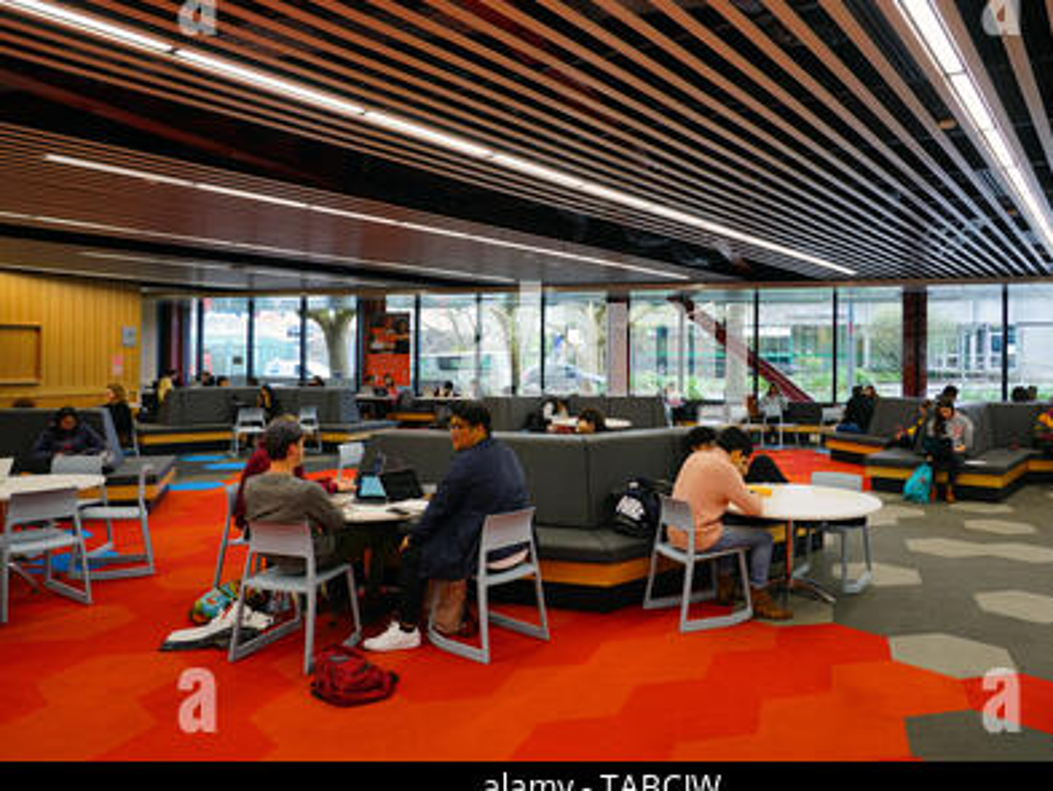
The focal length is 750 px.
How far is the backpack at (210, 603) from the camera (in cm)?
465.0
